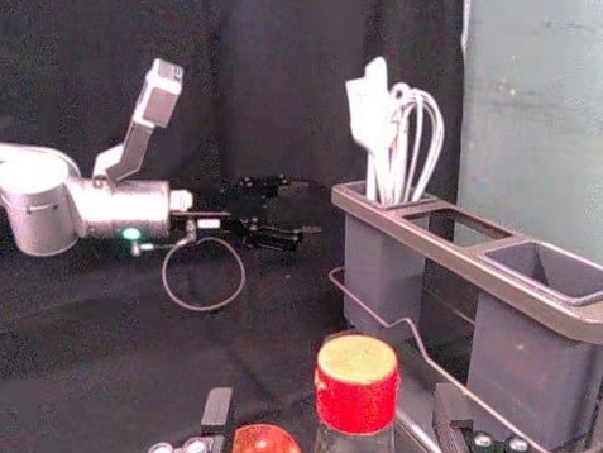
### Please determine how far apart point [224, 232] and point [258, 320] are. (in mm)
98 millimeters

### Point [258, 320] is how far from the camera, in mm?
519 millimeters

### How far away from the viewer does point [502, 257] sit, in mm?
292 millimeters

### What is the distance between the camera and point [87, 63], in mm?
820 millimeters

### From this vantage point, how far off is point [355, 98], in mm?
375 millimeters

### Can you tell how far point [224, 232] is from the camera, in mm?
515 millimeters

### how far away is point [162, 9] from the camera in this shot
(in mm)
825 millimeters

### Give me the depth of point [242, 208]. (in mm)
510 millimeters

